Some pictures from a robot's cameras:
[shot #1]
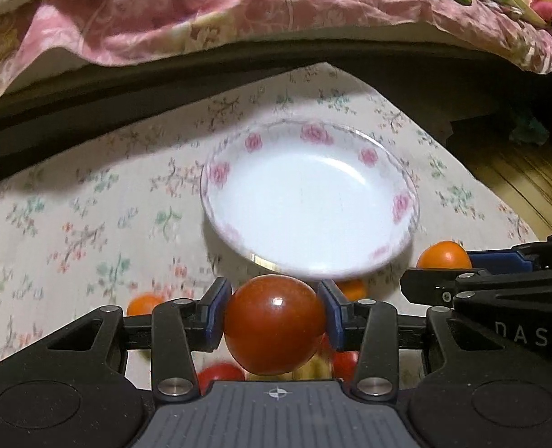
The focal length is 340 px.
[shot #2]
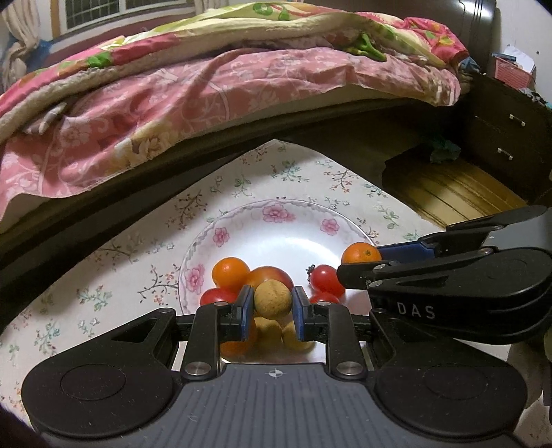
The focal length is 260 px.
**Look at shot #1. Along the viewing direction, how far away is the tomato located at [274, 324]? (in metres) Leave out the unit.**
0.118

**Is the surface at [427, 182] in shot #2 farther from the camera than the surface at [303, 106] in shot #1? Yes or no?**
Yes.

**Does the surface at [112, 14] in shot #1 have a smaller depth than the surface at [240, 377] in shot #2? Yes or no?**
No.

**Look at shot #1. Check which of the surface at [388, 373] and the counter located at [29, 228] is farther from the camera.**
counter located at [29, 228]

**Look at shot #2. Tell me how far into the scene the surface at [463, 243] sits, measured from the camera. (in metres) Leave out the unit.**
0.136

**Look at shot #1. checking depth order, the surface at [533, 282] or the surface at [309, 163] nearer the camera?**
surface at [533, 282]

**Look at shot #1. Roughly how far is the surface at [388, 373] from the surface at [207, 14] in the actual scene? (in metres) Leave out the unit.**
0.350

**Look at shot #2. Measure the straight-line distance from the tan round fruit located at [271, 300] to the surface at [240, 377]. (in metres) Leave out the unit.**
0.084

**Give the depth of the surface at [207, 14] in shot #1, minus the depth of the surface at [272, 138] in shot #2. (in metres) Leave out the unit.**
-0.076

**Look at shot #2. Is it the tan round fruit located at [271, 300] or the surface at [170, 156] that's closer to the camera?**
tan round fruit located at [271, 300]

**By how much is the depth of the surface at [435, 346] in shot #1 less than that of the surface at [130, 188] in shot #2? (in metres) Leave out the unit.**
0.186

